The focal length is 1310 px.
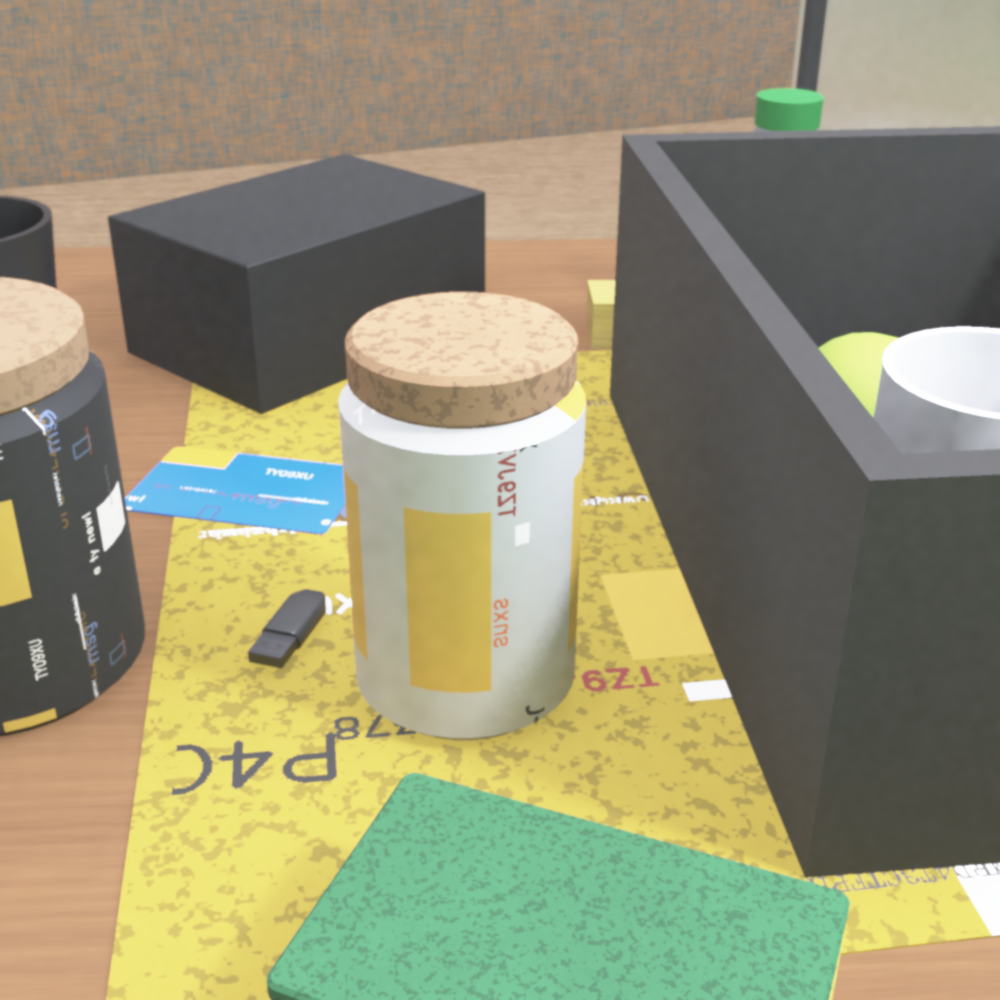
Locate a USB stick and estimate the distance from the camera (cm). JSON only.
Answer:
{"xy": [288, 628], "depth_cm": 43.3}

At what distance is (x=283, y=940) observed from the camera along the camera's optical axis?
329mm

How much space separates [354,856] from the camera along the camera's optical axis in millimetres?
306

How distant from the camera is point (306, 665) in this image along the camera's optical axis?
0.428m

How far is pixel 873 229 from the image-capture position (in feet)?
1.861

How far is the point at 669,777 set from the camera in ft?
1.252

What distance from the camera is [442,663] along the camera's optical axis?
0.374m

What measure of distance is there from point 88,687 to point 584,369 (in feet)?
1.016

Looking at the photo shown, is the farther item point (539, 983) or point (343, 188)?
point (343, 188)

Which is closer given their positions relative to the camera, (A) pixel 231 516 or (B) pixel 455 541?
(B) pixel 455 541

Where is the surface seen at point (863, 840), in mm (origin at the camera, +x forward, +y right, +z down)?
(343, 95, 89)

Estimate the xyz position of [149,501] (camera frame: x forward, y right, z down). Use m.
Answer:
(0.519, -0.138, 0.001)

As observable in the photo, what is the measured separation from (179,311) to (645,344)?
8.70 inches

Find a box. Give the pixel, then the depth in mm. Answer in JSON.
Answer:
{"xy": [287, 271], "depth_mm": 571}

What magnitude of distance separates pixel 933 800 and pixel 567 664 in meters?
0.113

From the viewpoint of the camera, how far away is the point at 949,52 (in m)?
1.651

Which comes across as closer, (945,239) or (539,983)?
(539,983)

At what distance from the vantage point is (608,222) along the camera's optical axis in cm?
333.2

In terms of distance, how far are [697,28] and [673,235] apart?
3905 mm
